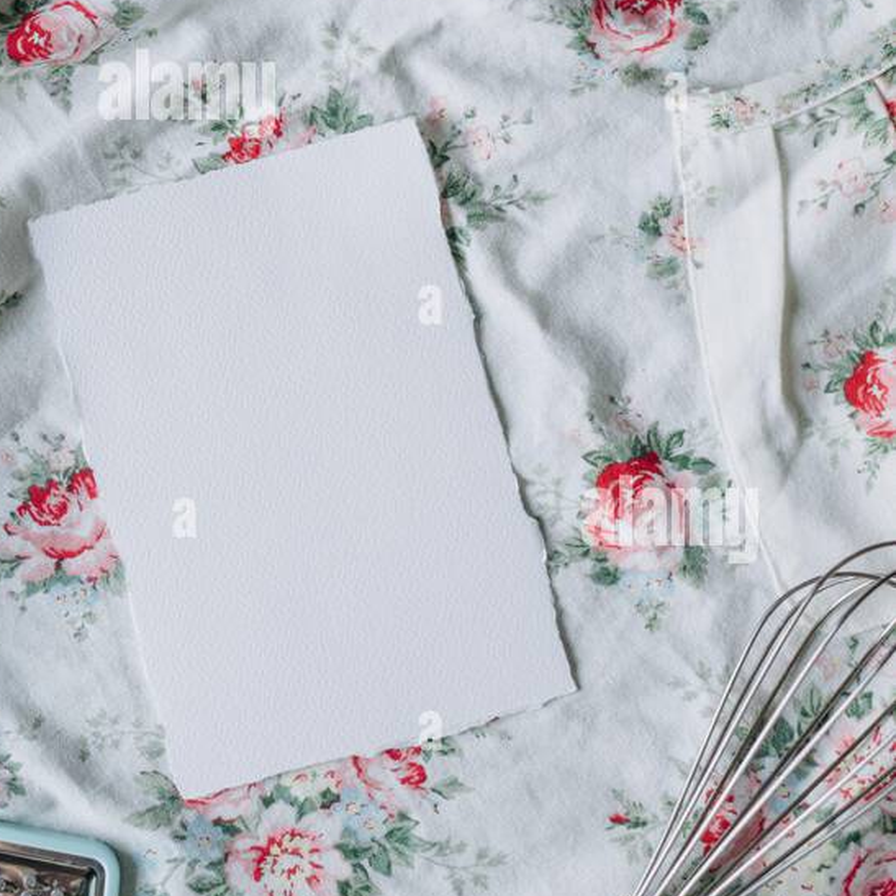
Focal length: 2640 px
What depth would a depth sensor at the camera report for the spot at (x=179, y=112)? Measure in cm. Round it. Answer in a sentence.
From where the picture was taken, the spot at (x=179, y=112) is about 80 cm away.
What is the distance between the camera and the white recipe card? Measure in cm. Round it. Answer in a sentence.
As far as I can tell, the white recipe card is 79 cm from the camera.
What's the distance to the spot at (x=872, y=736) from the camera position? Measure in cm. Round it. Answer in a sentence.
Looking through the camera, the spot at (x=872, y=736) is about 78 cm away.
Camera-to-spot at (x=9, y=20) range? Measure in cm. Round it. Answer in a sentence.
The distance from the camera to the spot at (x=9, y=20) comes out to 80 cm.
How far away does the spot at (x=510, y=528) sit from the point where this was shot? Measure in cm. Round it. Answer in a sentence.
The camera sees the spot at (x=510, y=528) at a depth of 79 cm.
